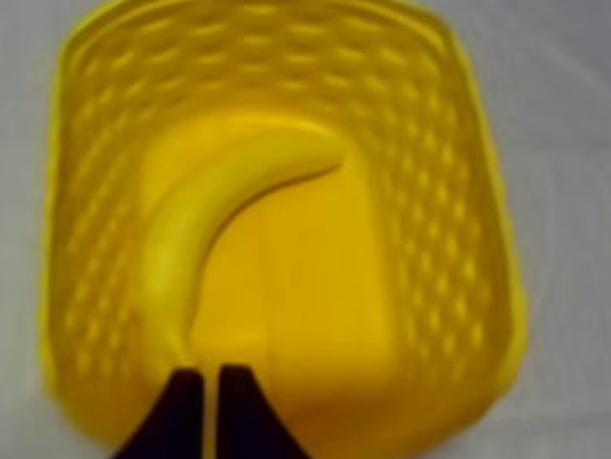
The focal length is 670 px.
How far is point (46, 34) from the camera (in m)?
0.389
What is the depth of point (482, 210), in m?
0.267
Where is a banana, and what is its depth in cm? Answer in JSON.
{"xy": [217, 200], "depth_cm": 33.9}
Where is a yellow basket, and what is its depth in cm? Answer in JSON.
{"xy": [446, 200], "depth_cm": 29.7}
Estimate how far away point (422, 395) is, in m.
0.277
